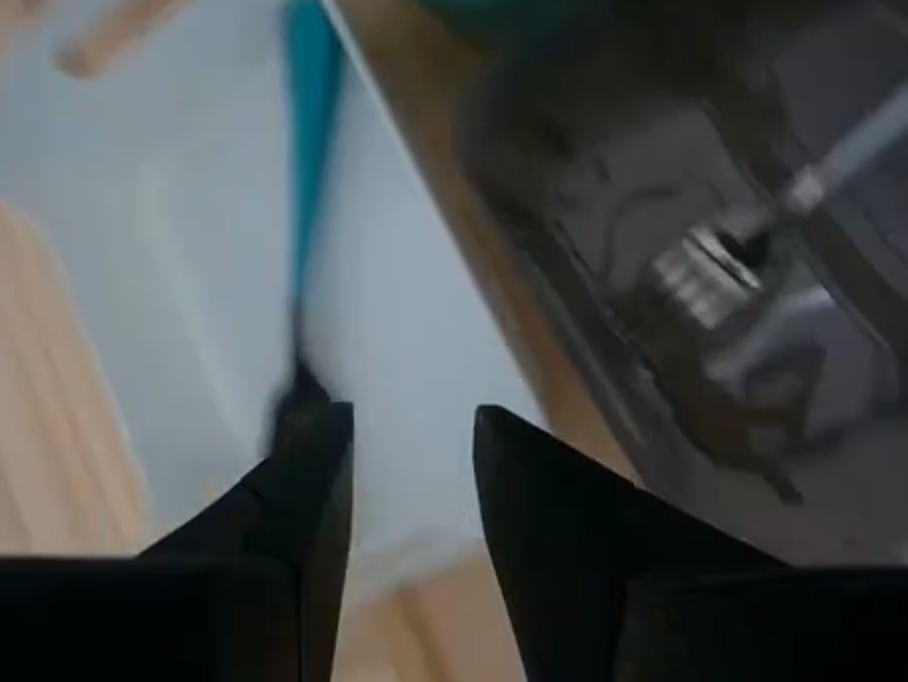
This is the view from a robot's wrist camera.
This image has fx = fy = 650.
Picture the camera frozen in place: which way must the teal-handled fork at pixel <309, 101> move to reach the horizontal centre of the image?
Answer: right
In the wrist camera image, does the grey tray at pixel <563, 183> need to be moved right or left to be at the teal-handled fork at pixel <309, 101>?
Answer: left
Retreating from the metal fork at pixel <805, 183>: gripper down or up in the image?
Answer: down
